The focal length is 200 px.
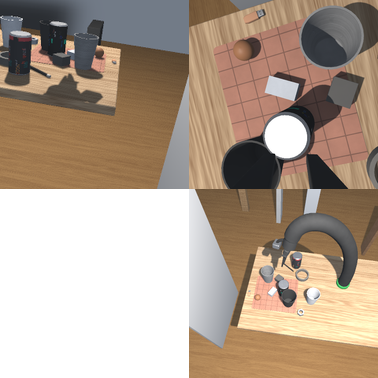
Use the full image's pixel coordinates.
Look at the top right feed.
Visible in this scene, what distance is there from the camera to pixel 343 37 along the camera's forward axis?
33.4cm

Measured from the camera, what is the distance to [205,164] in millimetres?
433

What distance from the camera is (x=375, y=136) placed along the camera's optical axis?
36.2cm

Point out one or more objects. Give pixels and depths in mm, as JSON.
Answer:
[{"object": "can", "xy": [289, 132], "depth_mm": 268}, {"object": "block", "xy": [282, 88], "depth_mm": 366}, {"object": "cup", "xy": [331, 37], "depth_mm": 366}, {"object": "ball", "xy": [243, 50], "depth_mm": 368}]

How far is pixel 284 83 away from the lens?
36.5 cm

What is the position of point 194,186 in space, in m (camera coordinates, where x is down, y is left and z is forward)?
(0.198, 0.192, 0.440)

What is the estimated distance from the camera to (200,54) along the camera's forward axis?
1.410 ft

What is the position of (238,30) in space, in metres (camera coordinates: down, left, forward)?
(-0.130, 0.091, 0.411)

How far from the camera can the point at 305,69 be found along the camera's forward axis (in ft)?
1.258

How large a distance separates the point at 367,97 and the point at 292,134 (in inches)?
7.01

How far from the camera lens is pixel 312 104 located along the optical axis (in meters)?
0.382

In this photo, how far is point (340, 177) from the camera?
1.235 ft

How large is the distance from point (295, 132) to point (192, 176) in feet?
0.986

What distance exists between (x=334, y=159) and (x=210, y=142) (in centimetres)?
25.8

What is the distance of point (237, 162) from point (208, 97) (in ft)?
0.526
